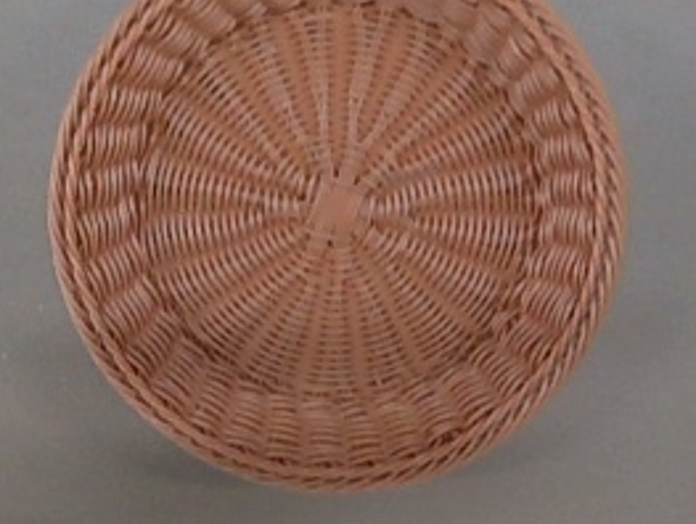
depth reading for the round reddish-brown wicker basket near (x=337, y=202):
22.2 inches
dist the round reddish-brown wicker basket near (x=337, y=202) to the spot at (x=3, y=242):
7.5 inches
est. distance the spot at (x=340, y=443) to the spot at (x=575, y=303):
5.8 inches
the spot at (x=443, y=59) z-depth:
21.7 inches
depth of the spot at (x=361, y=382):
22.8 inches
